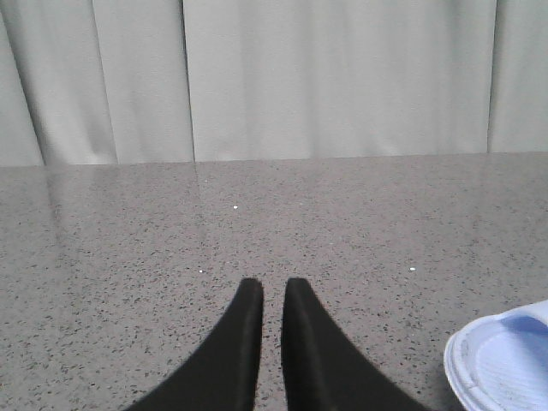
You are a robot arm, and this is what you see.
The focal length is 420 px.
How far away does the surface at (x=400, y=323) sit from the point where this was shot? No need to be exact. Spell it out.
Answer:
twenty-seven centimetres
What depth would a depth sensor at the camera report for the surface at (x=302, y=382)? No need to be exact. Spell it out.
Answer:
eight centimetres
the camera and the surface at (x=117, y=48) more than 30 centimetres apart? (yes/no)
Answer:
yes
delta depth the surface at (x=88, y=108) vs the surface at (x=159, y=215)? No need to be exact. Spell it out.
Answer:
sixteen centimetres
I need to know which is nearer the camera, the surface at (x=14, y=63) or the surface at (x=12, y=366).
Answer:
the surface at (x=12, y=366)
